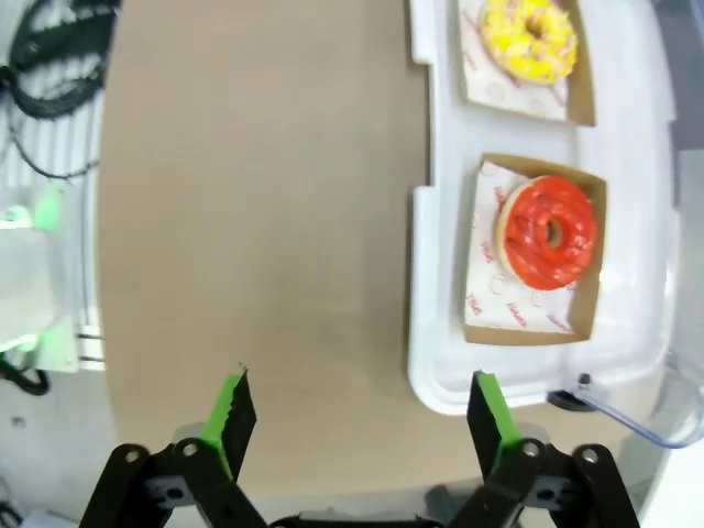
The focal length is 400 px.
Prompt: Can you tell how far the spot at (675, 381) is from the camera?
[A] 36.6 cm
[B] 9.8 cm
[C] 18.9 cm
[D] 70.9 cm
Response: A

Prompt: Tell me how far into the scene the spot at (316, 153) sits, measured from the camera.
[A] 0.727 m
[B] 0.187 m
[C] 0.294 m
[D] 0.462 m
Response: C

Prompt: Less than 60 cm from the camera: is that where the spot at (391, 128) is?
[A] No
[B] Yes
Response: B

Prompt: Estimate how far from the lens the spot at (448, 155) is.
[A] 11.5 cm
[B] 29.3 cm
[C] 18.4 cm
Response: B

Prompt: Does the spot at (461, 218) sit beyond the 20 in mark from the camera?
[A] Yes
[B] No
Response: B

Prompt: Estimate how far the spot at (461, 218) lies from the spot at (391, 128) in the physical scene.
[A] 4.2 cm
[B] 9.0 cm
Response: B

